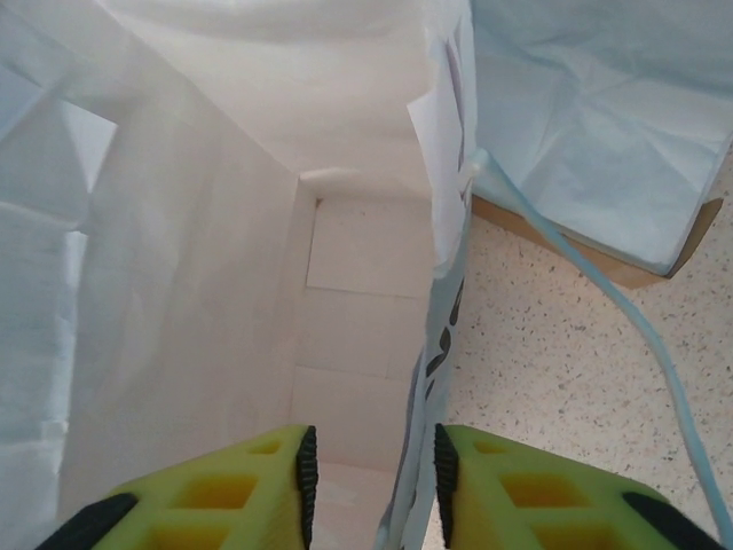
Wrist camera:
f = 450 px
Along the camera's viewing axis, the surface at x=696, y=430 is 30.1 centimeters out.
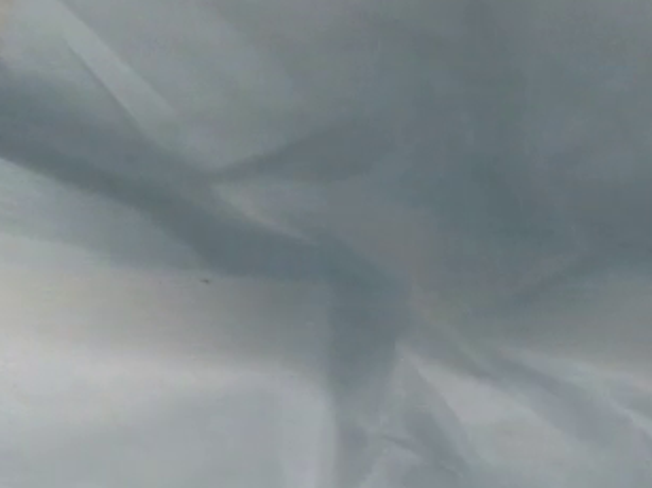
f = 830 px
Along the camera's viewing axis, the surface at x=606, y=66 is 16.9 centimeters out.
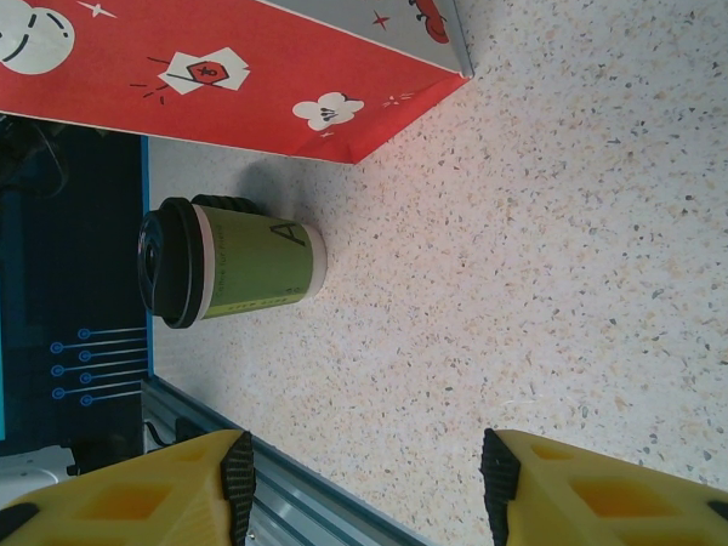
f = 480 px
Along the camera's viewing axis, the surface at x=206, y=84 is 22.2 centimeters out.
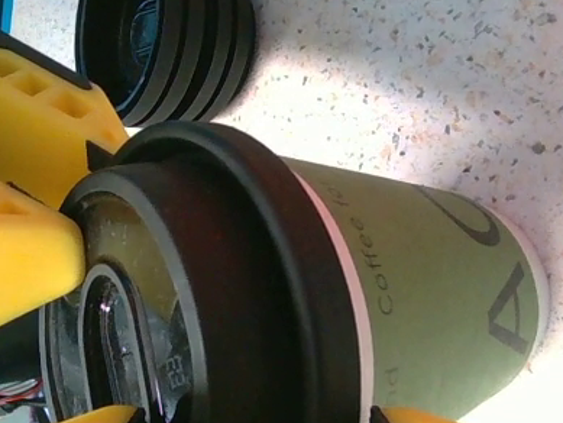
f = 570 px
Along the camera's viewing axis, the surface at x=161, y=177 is 9.7 centimeters out.
